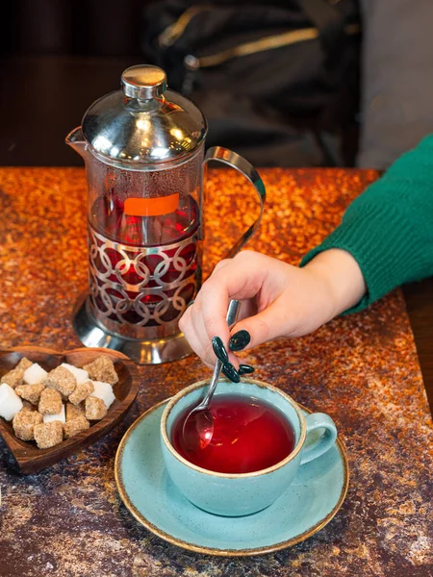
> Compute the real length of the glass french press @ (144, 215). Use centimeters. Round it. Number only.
21
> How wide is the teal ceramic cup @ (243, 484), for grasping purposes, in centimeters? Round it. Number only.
11
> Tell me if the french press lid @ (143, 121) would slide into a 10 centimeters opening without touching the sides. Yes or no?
yes
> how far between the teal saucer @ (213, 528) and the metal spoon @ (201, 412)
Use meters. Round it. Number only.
0.08
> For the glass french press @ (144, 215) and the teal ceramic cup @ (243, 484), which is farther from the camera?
glass french press
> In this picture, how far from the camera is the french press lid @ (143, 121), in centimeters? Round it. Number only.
92
